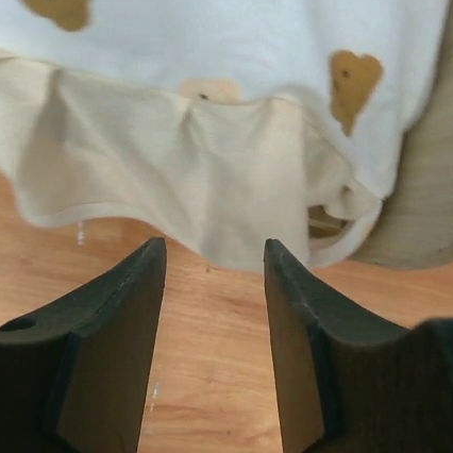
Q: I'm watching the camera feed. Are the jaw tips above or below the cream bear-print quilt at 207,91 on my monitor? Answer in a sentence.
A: In the picture, the jaw tips are below the cream bear-print quilt at 207,91.
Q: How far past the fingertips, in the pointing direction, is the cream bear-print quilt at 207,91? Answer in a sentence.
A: The gripper's remaining advance to be level with the cream bear-print quilt at 207,91 is 8.3 centimeters.
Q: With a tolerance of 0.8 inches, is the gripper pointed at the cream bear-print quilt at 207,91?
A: yes
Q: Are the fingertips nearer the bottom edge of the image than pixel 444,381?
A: No.
